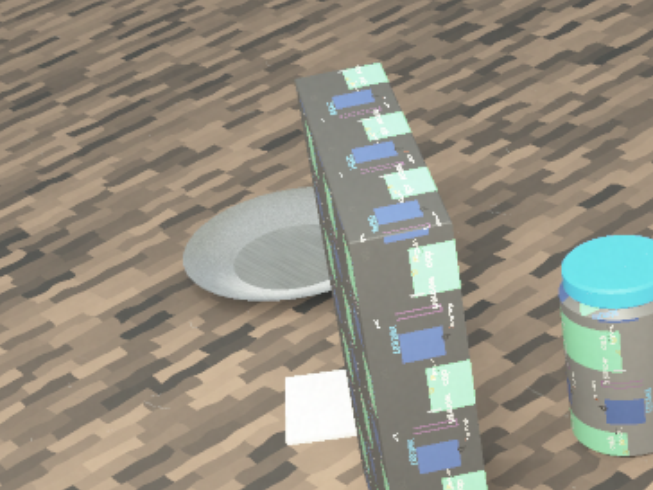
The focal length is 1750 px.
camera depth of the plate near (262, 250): 1.516 metres
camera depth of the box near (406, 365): 0.928 metres
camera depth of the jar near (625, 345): 1.143 metres
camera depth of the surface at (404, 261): 0.898 metres
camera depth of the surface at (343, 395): 1.304 metres
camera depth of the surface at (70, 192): 1.681 metres
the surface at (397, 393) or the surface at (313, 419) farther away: The surface at (313, 419)
